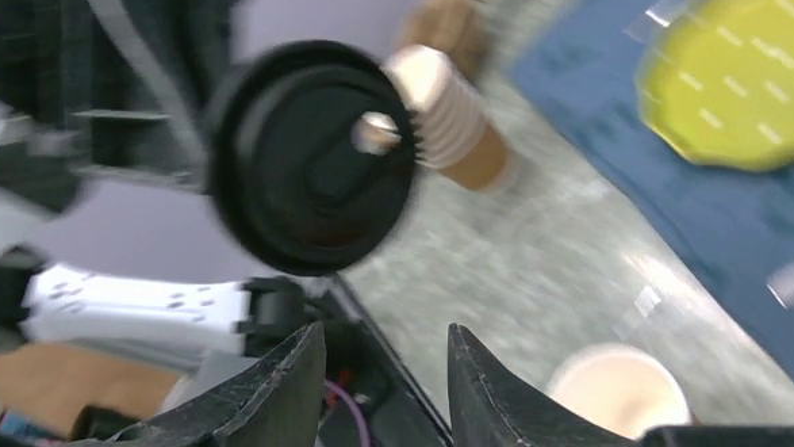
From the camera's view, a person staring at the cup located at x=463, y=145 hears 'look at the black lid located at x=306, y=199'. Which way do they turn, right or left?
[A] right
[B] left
B
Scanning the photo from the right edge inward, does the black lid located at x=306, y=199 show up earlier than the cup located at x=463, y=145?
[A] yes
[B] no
B
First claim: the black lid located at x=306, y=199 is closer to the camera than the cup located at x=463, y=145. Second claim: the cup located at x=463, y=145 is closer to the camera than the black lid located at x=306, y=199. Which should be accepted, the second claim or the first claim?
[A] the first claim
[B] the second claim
A
